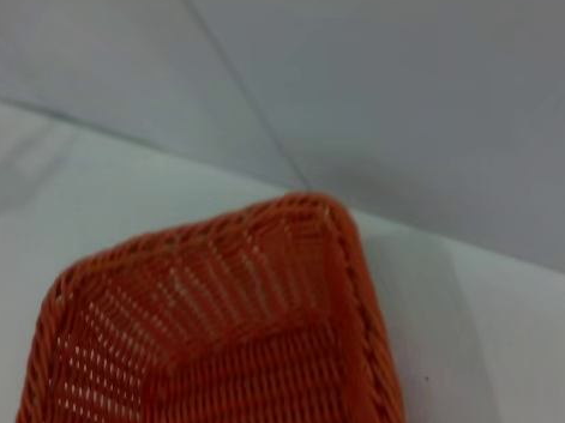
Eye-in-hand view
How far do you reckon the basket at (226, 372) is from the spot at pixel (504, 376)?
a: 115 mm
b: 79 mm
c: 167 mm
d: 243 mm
c
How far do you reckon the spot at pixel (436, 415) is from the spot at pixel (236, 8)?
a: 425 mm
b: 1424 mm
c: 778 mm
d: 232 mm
d
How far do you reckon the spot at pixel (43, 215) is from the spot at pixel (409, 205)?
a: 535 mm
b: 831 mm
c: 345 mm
c
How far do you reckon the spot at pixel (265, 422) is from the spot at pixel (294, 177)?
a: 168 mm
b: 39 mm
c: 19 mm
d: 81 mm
a
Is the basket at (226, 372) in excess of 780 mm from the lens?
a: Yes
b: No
b
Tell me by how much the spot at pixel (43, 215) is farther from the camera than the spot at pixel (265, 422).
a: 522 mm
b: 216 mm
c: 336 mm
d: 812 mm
b
